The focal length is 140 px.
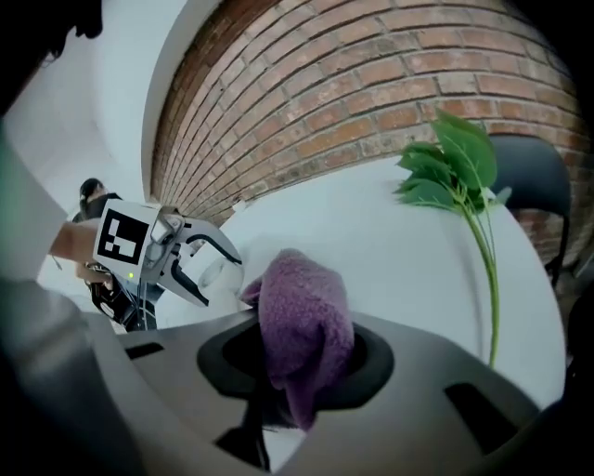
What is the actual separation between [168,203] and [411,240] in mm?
1958

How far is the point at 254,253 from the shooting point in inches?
10.54

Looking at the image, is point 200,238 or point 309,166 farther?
point 309,166

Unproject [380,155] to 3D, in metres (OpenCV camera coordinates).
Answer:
(0.228, -0.215, 0.315)

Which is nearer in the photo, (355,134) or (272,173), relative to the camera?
(355,134)

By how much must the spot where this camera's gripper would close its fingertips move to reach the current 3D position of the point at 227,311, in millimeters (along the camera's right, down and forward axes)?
(-91, 56, 67)

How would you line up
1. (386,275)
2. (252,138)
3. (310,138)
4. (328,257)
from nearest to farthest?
(386,275) → (328,257) → (310,138) → (252,138)

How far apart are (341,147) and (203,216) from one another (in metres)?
1.12

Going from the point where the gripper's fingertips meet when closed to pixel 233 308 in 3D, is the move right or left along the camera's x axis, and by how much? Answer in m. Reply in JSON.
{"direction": "left", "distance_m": 0.082}

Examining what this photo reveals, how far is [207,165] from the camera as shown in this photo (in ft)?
1.97

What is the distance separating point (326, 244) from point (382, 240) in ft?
0.24

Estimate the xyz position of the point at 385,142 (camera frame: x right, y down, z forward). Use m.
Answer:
(0.229, -0.239, 0.286)

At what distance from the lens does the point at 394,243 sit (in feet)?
0.45

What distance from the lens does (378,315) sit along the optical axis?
95 mm

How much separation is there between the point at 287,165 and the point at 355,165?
222 millimetres

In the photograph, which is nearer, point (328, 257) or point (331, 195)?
point (328, 257)

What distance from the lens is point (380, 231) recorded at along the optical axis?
158 millimetres

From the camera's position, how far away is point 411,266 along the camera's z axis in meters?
0.11

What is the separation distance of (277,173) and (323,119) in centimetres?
24.6

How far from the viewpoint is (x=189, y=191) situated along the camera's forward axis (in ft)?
2.77

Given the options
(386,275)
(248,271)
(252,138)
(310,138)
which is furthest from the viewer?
(252,138)

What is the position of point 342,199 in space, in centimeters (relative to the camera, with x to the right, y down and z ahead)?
(8.9, -7.1, 26.2)

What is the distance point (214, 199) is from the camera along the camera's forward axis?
2.563 ft

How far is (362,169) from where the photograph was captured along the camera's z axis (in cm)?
32.5

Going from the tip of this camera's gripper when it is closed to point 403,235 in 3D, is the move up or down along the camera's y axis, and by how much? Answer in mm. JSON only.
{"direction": "up", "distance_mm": 53}

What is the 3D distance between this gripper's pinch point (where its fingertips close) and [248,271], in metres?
0.15

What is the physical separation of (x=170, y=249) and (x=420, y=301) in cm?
28.2
